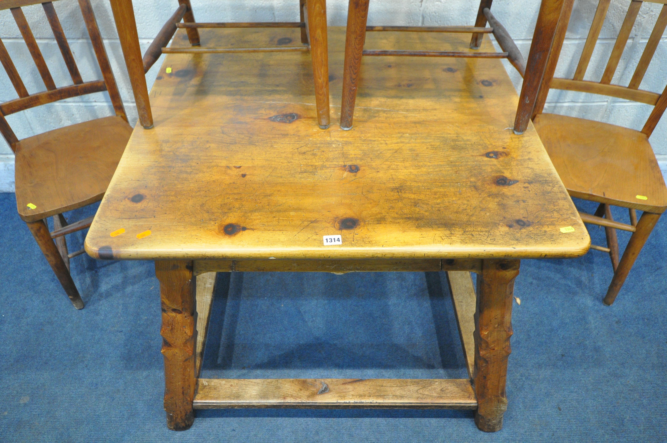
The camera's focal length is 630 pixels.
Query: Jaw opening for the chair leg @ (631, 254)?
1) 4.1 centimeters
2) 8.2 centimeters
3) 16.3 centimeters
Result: 1) 4.1 centimeters
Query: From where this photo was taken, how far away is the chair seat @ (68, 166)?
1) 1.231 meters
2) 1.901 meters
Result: 2) 1.901 meters
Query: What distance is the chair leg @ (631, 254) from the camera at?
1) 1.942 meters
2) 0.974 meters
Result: 1) 1.942 meters
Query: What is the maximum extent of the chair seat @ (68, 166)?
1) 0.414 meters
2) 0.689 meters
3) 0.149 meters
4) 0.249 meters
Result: 1) 0.414 meters
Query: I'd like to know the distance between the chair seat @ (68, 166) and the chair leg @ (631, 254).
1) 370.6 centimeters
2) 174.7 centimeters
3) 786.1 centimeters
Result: 2) 174.7 centimeters
